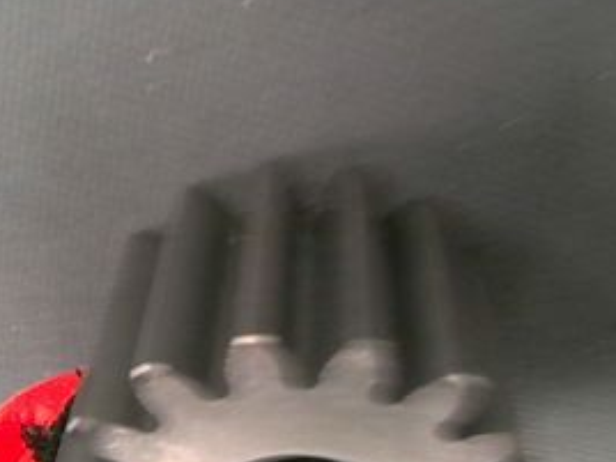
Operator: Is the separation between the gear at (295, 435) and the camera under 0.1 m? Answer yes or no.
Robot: yes
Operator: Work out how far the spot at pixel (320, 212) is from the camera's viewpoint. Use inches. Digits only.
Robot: 3.4
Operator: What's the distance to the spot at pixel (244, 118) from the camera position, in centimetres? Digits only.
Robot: 8.3
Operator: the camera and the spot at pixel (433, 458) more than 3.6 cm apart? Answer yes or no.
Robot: yes
